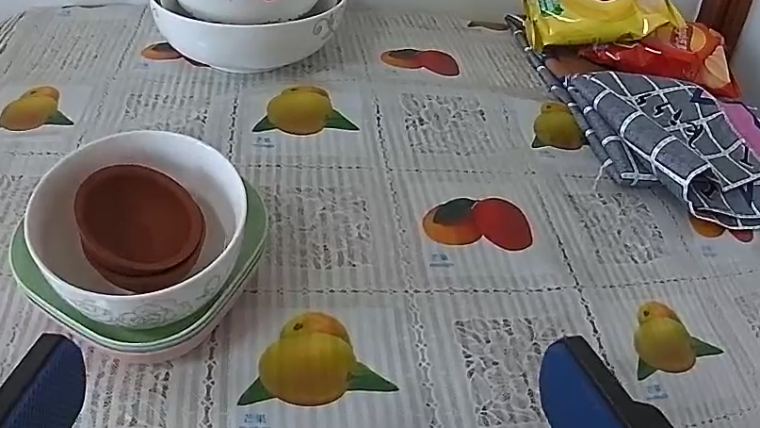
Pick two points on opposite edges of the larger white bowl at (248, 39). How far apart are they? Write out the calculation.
Real size ≈ 16.6 cm
Edges: (156, 28), (337, 28)
Size in pixels = 337 - 156 = 181 px
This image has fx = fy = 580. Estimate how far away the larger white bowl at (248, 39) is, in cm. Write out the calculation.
Distance from the camera = focal length * real size / size in pixels = 580 * 16.6 / 181 = 53.2 cm
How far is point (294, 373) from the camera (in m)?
0.31
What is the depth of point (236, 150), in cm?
45.7
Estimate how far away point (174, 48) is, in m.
0.53
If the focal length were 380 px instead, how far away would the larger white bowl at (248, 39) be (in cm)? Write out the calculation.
Distance from the camera = focal length * real size / size in pixels = 380 * 16.6 / 181 = 34.9 cm
